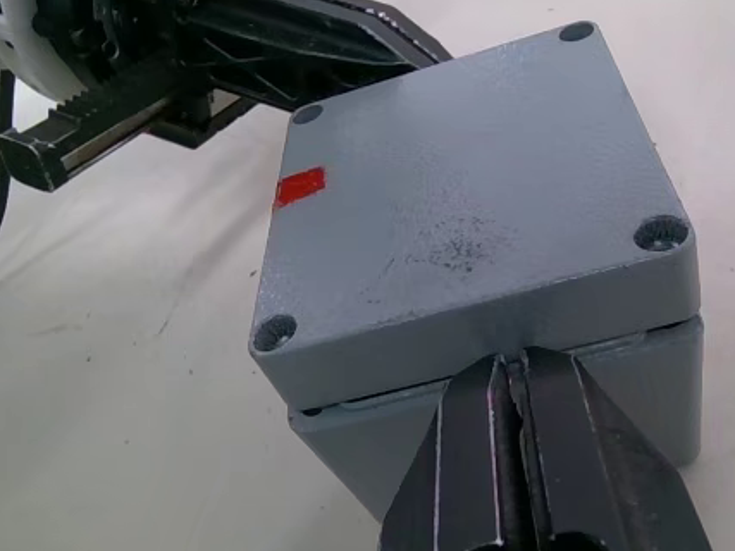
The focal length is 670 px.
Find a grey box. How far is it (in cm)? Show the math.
Position in the image: (486, 205)
Opposite edges: (256, 308), (690, 232)
Span in the image = sqrt((690 - 256)^2 + (308 - 232)^2) = 441 px
Actual span: about 6.6 cm
Depth = focal length * actual span / span in the image = 670 * 6.6 / 441 = 10.0 cm
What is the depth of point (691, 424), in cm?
11.7
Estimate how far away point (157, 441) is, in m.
0.16
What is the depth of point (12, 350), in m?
0.19
